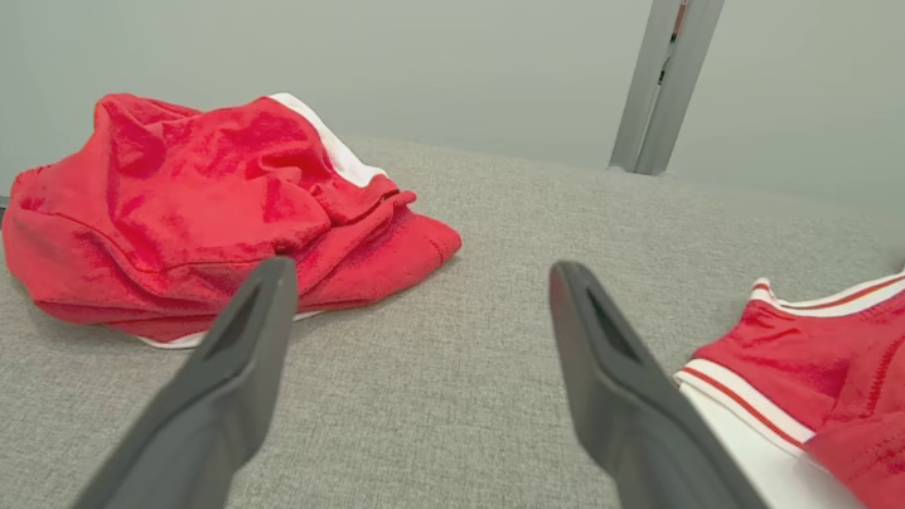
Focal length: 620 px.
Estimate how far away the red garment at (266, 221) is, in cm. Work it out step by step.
True span ≈ 20.8 cm
Edge pixels: (5, 214), (448, 226)
Span in the image = √((448 − 5)² + (226 − 214)²) = 443 px
Depth = focal length × true span / span in the image = 620 × 20.8 / 443 = 29.1 cm
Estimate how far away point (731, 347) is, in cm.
27.7
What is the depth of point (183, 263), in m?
0.25
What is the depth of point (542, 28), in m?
0.71
